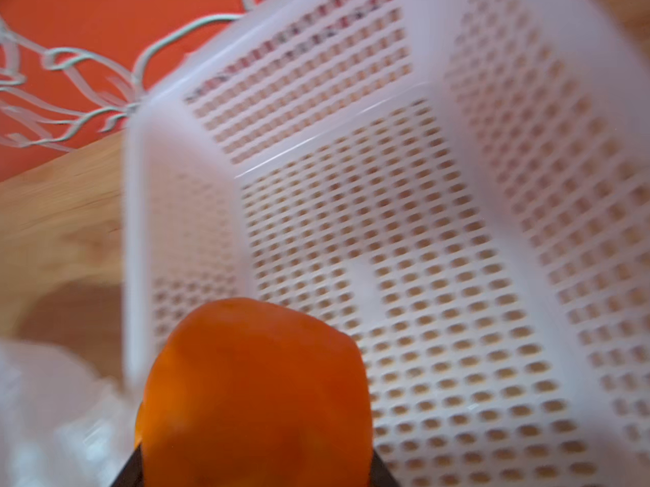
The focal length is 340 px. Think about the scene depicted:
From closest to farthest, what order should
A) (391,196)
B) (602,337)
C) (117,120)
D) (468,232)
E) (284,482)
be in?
(284,482) → (602,337) → (468,232) → (391,196) → (117,120)

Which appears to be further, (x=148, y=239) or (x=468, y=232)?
(x=468, y=232)

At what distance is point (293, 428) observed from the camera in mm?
74

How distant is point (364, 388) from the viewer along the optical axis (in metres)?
0.09

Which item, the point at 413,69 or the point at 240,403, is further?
the point at 413,69

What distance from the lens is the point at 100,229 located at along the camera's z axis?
1.277ft

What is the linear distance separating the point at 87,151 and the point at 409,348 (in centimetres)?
48.8

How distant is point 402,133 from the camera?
29.8 cm

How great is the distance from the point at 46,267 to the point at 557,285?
540 millimetres

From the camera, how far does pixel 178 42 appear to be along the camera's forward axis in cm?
36.2

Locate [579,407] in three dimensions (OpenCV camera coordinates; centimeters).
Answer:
(13.1, 8.2, 21.2)

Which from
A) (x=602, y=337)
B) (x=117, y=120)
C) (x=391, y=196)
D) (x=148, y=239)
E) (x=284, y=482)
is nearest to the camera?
(x=284, y=482)

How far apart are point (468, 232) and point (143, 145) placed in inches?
9.84

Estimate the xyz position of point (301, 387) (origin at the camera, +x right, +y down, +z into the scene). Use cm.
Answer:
(-0.6, 3.1, 7.9)

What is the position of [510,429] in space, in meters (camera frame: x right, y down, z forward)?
(0.102, 0.100, 0.220)

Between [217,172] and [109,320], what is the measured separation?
0.20 m

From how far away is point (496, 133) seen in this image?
0.24 meters

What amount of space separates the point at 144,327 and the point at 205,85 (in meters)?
0.19

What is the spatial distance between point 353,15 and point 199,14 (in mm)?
181

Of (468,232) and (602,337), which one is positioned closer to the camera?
(602,337)

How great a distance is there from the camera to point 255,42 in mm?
259

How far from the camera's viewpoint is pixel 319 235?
290mm

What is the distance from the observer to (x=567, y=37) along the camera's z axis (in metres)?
0.18
